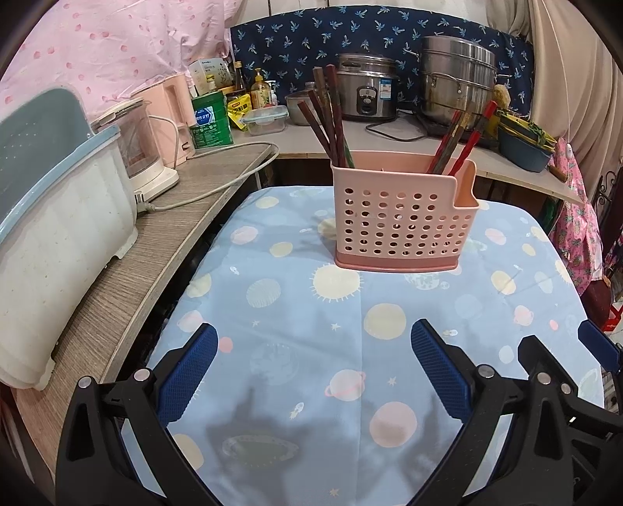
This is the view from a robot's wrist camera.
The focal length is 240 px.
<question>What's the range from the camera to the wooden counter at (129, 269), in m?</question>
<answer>0.268</answer>
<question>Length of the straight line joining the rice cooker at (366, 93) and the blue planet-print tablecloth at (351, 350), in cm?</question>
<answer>77.4</answer>
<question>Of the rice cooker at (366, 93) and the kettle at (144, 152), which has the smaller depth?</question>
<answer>kettle</answer>
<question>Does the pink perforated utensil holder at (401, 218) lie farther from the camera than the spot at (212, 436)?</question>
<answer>yes</answer>
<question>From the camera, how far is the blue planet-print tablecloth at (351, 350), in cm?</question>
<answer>24.0</answer>
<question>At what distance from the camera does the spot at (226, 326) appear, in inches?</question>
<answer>10.7</answer>
